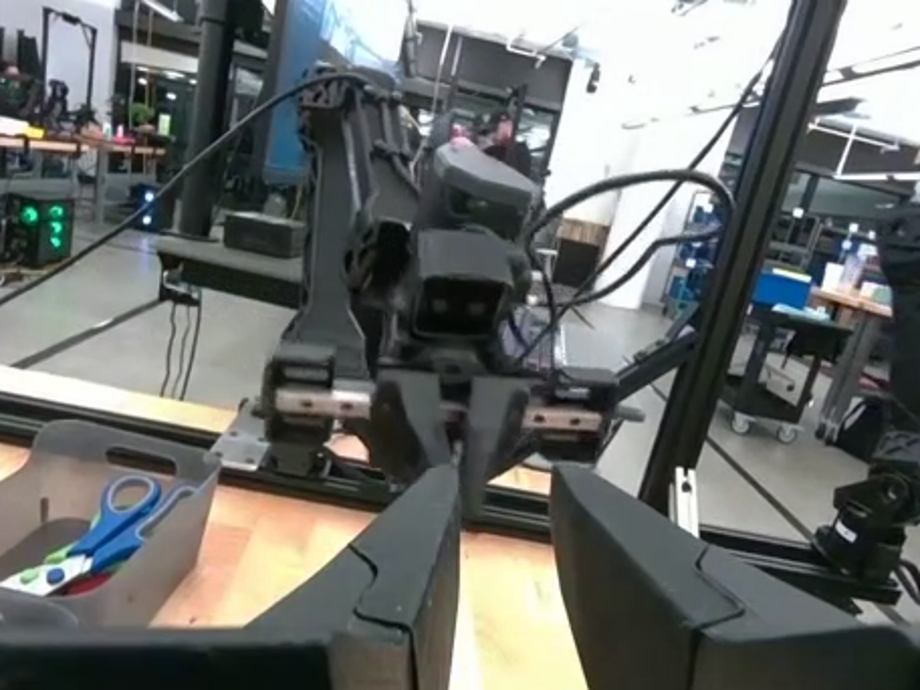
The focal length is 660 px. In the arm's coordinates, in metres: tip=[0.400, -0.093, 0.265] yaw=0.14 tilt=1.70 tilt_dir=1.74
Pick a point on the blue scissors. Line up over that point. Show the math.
Blue scissors: pixel (107, 545)
Where the gripper would land: below the picture
Error right in the picture ~ -0.192 m
Error up in the picture ~ 0.298 m
Picture right, in the arm's axes = (cos(yaw), sin(yaw)) = (cos(0.14), sin(0.14)) = (0.990, 0.140)
Picture up, in the arm's axes = (-sin(yaw), cos(yaw)) = (-0.140, 0.990)
Move = error right * picture right + error up * picture up = -0.192 * (0.990, 0.140) + 0.298 * (-0.140, 0.990) = (-0.232, 0.268) m
Goal = tip + move = (0.400, -0.093) + (-0.232, 0.268) = (0.168, 0.175) m
Distance to move = sqrt((-0.232)**2 + 0.268**2) = 0.354 m
Lined up before the move (within 0.02 m)? 0.354 >= 0.02, so no
